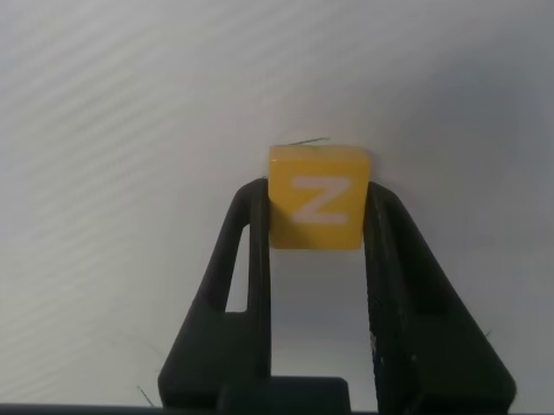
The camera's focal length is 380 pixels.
Q1. What is the distance between the camera and pixel (265, 137)?
A1. 4.9 inches.

Q2. Check whether the distance from the camera to pixel (440, 398) exceeds 4 inches. Return a boolean.
A2. False

Q3. What distance is pixel (383, 128) from the camera at?
A3. 4.9 inches.

Q4. Which of pixel (527, 121) and pixel (403, 301) is the camera farther from?
A4. Pixel (527, 121).

Q5. Straight-line distance, pixel (365, 354) to pixel (440, 398)?
A5. 4.0 inches.

Q6. In the actual world, pixel (403, 301) is how far from pixel (531, 233)?
A6. 3.6 inches.

Q7. If I'm looking through this camera, how far away is pixel (365, 354)?
A7. 6.3 inches.

